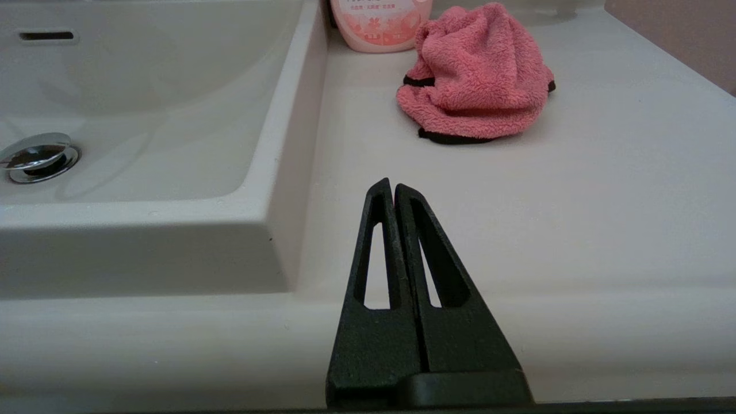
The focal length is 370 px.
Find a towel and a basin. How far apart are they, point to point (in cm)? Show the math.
Towel: pixel (477, 75), depth ≈ 28.0 cm
Basin: pixel (172, 115), depth ≈ 42.1 cm
Offset across the image ≈ 30.6 cm
Depth offset = 42.1 − 28.0 = 14.1 cm
Distance = √(offset across the image² + depth offset²) = √(30.6² + 14.1²) = 33.7 cm
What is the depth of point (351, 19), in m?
0.394
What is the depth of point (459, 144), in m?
0.298
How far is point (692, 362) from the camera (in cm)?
19.1
